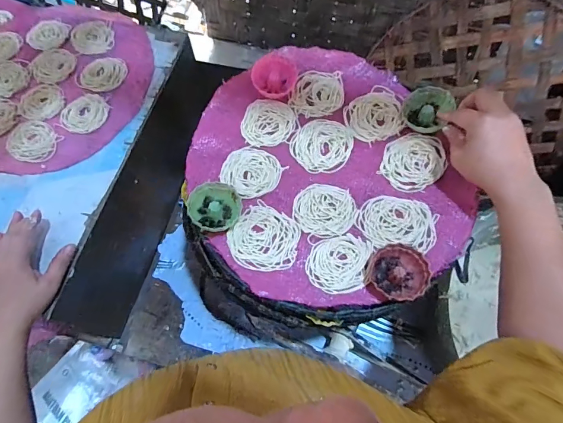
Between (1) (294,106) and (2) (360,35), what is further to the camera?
(2) (360,35)

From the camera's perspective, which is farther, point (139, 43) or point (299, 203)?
point (139, 43)

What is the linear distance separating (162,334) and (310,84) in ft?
1.658

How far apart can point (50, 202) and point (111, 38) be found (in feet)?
1.095

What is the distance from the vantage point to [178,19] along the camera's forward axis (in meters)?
0.911

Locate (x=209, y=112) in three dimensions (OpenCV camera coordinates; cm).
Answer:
(-9.7, -13.3, 48.0)

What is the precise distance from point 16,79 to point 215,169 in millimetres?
425

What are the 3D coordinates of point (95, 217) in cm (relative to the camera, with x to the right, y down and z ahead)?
(-26.2, 0.8, 49.0)

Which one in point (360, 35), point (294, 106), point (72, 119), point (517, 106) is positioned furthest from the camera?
point (360, 35)

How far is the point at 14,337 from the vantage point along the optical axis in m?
0.395

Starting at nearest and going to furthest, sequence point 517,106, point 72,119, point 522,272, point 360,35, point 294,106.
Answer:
point 522,272
point 294,106
point 72,119
point 517,106
point 360,35

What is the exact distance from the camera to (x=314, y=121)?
1.592 feet

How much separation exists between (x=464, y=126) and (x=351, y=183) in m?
0.137

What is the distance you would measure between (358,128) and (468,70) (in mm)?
296

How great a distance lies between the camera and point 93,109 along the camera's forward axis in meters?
0.571

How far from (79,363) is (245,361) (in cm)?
120.0

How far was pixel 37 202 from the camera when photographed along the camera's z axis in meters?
0.497

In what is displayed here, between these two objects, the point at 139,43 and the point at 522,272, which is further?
the point at 139,43

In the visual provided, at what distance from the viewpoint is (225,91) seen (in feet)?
1.624

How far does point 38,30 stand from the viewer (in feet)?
2.109

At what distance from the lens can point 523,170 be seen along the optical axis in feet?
1.223

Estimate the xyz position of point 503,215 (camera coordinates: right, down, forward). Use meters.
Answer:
(0.229, 0.005, 0.375)

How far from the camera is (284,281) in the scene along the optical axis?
393 millimetres
